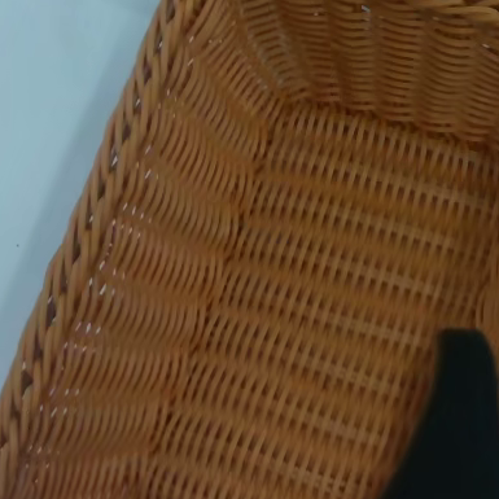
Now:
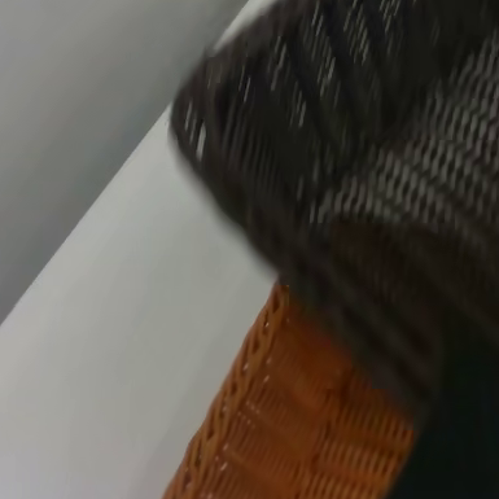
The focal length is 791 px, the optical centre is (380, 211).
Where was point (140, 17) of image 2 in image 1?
out of view
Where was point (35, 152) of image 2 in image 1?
out of view
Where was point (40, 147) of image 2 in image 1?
out of view
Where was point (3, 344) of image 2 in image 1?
out of view
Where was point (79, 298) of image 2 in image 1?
out of view
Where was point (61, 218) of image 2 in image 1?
out of view
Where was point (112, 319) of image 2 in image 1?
out of view
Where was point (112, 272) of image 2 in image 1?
out of view
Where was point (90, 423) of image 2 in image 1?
out of view
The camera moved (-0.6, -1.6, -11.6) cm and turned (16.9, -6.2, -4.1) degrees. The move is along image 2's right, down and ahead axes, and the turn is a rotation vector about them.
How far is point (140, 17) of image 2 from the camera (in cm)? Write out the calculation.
Match in image 1: out of view, so can't triangulate
Depth ≈ 73.3 cm
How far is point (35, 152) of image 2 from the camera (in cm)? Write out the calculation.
Match in image 1: out of view, so can't triangulate
Depth ≈ 67.9 cm
